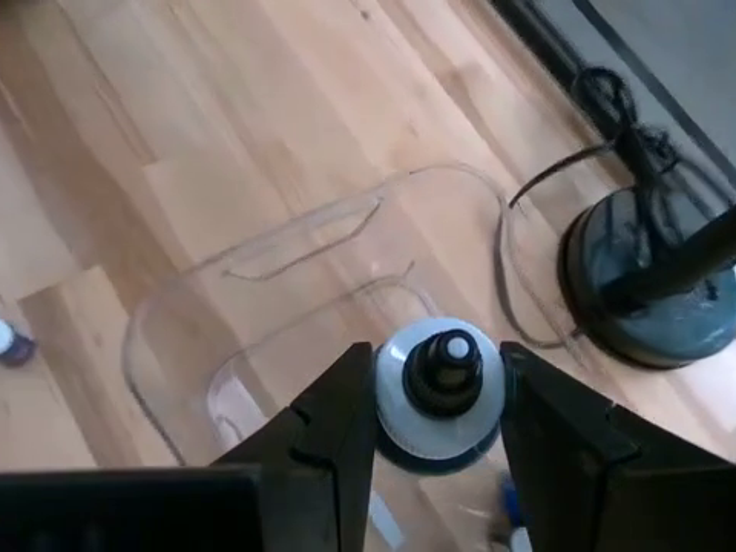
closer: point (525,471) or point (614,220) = point (525,471)
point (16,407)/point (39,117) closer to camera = point (16,407)
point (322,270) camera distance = 30.9 centimetres
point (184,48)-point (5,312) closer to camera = point (5,312)
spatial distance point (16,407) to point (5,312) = 5.1 centimetres
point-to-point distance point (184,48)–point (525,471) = 36.1 centimetres
